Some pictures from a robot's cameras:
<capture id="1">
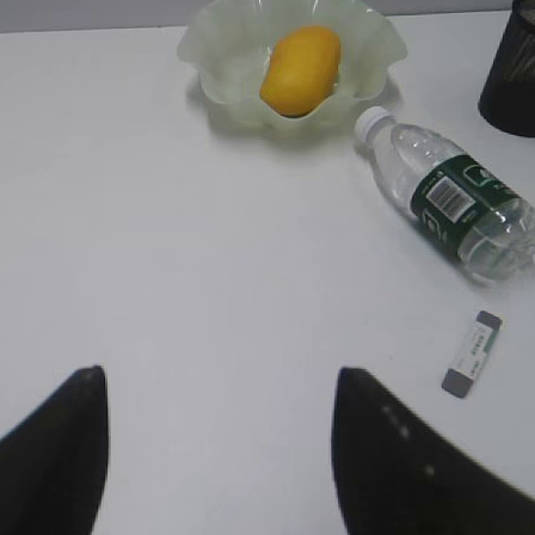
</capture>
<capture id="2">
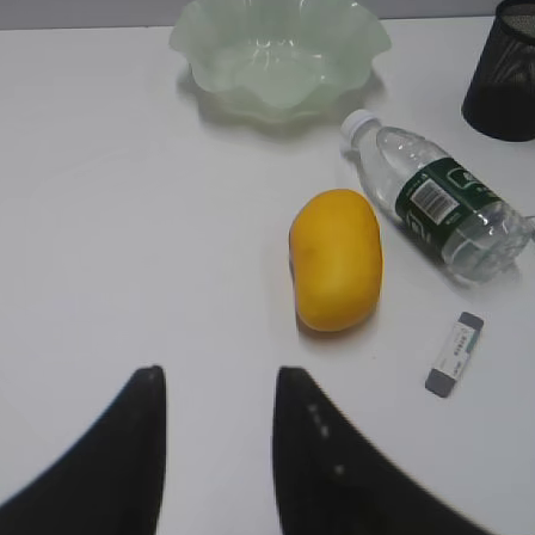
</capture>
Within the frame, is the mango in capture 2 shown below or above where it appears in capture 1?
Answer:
below
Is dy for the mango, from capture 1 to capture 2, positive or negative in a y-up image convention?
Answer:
negative
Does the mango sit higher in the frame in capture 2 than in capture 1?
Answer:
no
